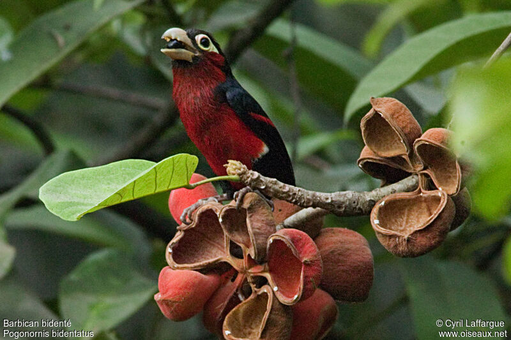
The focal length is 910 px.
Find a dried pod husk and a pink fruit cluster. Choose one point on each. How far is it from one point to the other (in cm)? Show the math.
Dried pod husk: at (412, 221), depth: about 69.7 cm
Pink fruit cluster: at (258, 270), depth: about 70.7 cm
Offset in the image plane: about 12.4 cm
Depth offset = 70.7 - 69.7 = 1.0 cm
Straight-line distance = sqrt(offset in the image plane^2 + depth offset^2) = sqrt(12.4^2 + 1.0^2) = 12.4 cm
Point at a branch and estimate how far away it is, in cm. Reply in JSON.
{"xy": [316, 197], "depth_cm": 69.4}
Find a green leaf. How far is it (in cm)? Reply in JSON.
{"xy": [114, 184], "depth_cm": 65.4}
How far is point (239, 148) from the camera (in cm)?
89.3
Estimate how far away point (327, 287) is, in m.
0.74
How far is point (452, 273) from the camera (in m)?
1.22
